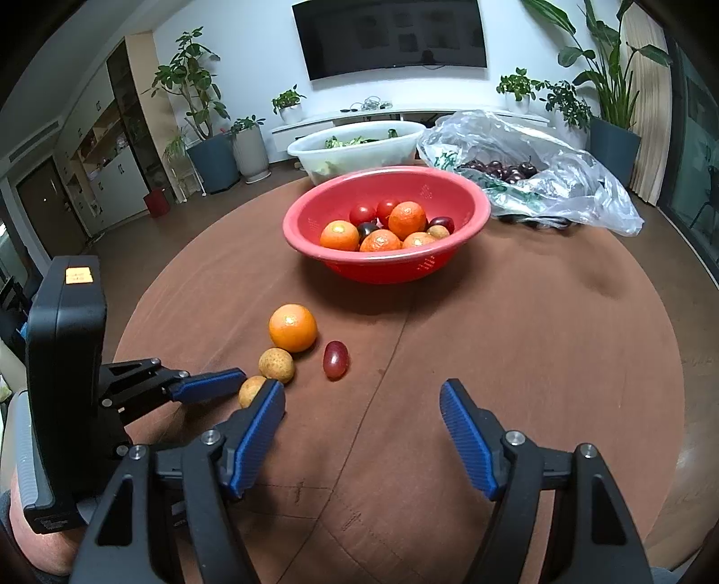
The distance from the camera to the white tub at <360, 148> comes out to 0.319 meters.
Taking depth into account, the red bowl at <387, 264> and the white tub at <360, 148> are 0.230 meters apart.
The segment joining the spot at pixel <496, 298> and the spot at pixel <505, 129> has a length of 0.270 meters.
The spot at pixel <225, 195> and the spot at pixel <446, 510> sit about 2.625 meters from each other.
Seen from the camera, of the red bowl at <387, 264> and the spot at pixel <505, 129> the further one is the spot at pixel <505, 129>.
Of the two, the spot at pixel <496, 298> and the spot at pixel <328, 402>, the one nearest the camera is the spot at pixel <328, 402>.
